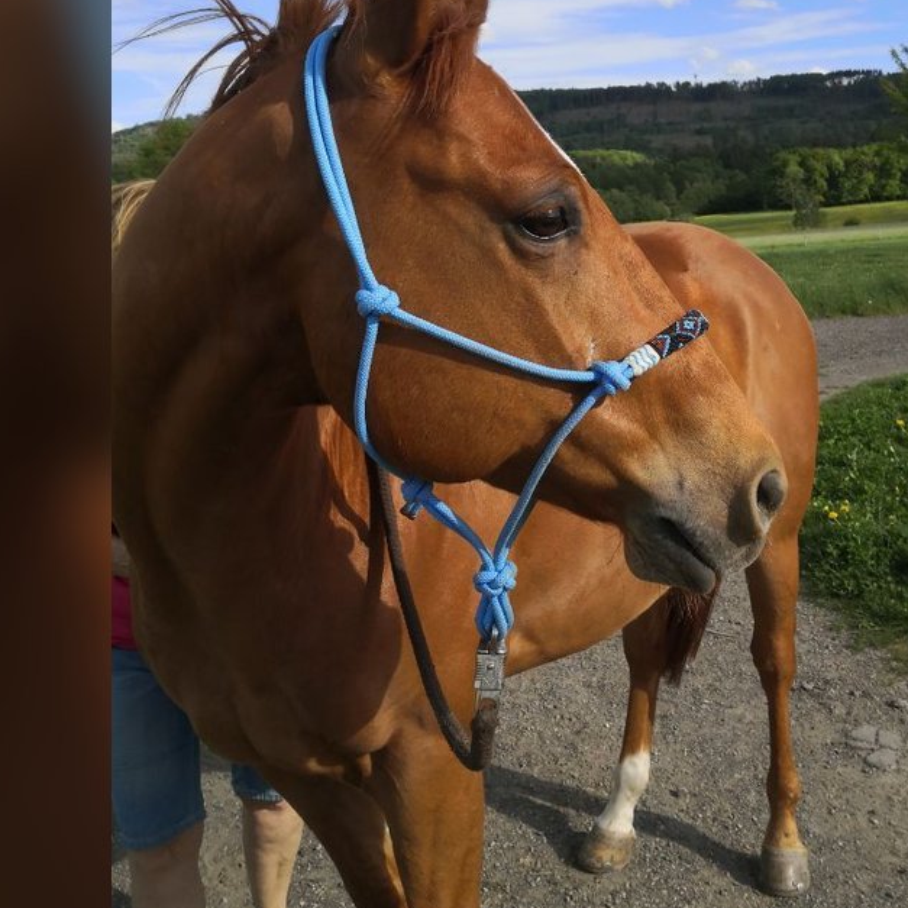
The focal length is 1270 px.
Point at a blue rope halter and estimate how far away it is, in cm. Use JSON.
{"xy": [388, 307], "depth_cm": 110.1}
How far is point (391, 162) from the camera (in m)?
1.127
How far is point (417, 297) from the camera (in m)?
1.123
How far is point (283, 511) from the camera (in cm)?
130.7
